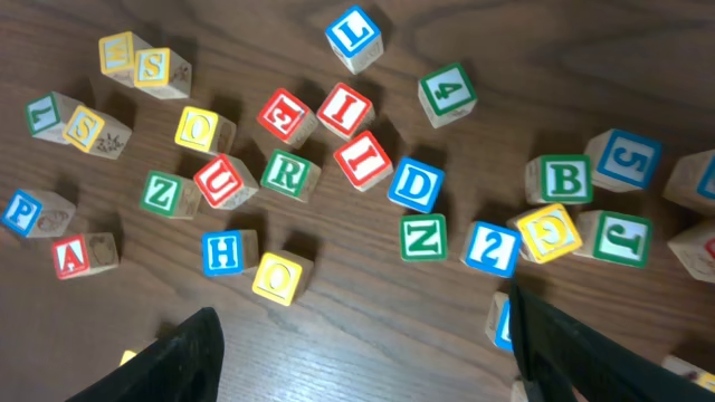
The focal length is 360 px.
The estimated width of the yellow block at pixel (552, 239) is 3.1 cm.
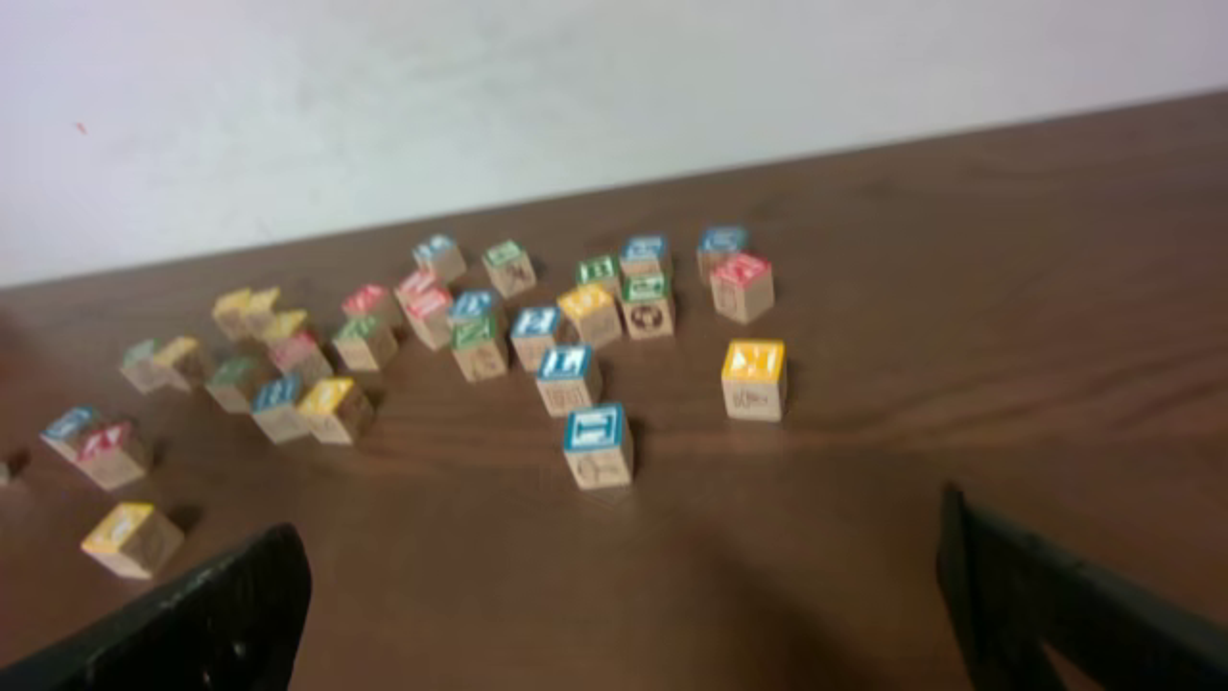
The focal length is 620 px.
The estimated width of the cube at pixel (599, 450) is 3.4 cm.
